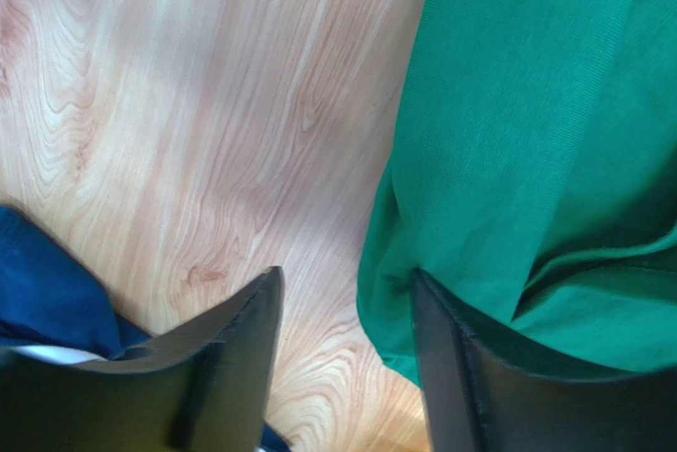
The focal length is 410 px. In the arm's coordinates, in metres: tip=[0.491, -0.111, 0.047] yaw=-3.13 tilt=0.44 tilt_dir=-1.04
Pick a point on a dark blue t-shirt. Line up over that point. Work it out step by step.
Dark blue t-shirt: pixel (8, 282)
Spot straight below the gripper: (361, 249)
Offset right in the picture ≈ -0.168 m
Offset up in the picture ≈ -0.028 m
Picture right, in the arm's axes = (cos(yaw), sin(yaw)) = (cos(-3.13), sin(-3.13)) = (-1.000, -0.012)
Picture up, in the arm's axes = (-sin(yaw), cos(yaw)) = (0.012, -1.000)
Move = offset right * picture right + offset up * picture up = -0.168 * (-1.000, -0.012) + (-0.028) * (0.012, -1.000) = (0.168, 0.030) m
New position = tip + move = (0.491, -0.111) + (0.168, 0.030) = (0.659, -0.081) m
Length of the move = sqrt(0.168^2 + 0.030^2) = 0.171 m
Already lined up (within 0.02 m)? 0.171 >= 0.02, so no
